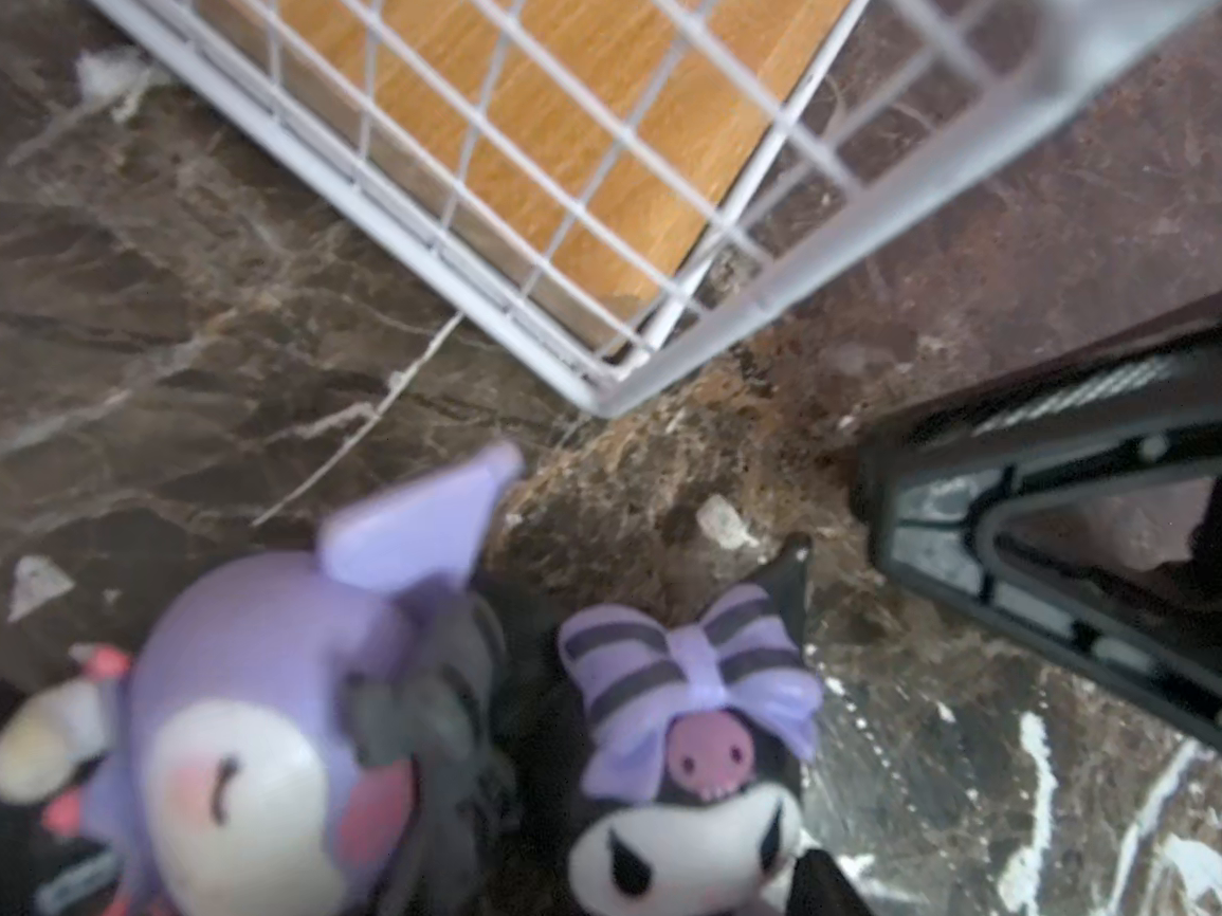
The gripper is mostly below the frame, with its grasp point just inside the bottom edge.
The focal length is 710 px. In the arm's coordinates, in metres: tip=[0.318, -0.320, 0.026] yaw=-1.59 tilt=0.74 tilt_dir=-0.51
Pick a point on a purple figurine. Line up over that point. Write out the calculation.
Purple figurine: pixel (676, 742)
Where the gripper would land: (616, 887)
Offset right in the image: about 0.001 m
Offset up in the image: about 0.020 m
Image right, in the arm's axes = (cos(yaw), sin(yaw)) = (cos(-1.59), sin(-1.59)) = (-0.019, -1.000)
Image up, in the arm's axes = (-sin(yaw), cos(yaw)) = (1.000, -0.019)
Move = offset right * image right + offset up * image up = 0.001 * (-0.019, -1.000) + 0.020 * (1.000, -0.019) = (0.020, -0.001) m
Target = tip + move = (0.318, -0.320) + (0.020, -0.001) = (0.338, -0.321) m
Distance to move = sqrt(0.020^2 + (-0.001)^2) = 0.02002 m
Lined up before the move (within 0.02 m)? 0.02002 >= 0.02, so no
